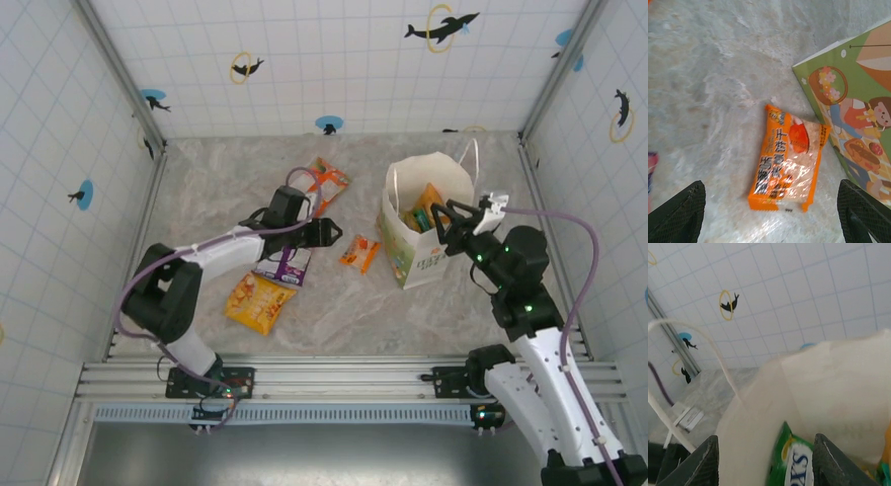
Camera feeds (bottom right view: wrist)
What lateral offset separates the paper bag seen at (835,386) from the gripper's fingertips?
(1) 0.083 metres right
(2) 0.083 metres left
1
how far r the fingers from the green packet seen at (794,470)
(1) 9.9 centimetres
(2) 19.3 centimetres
2
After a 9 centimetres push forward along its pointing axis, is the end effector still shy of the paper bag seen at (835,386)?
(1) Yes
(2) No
1
